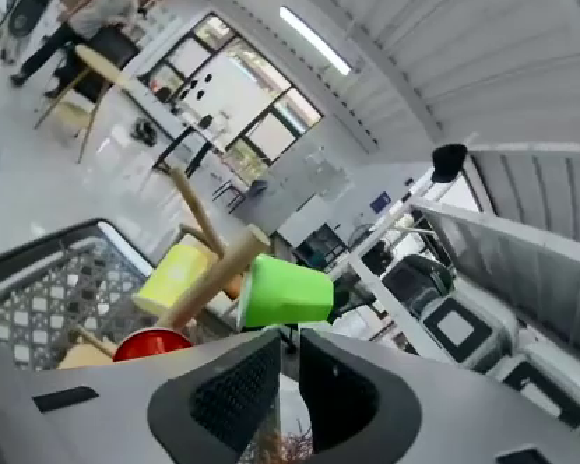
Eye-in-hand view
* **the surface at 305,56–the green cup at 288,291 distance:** 4.57 meters.
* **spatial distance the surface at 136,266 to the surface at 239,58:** 4.96 meters.
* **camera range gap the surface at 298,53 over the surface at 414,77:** 1.50 meters.
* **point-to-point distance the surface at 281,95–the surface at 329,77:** 1.04 meters.
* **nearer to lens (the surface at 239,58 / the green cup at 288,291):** The green cup at 288,291.
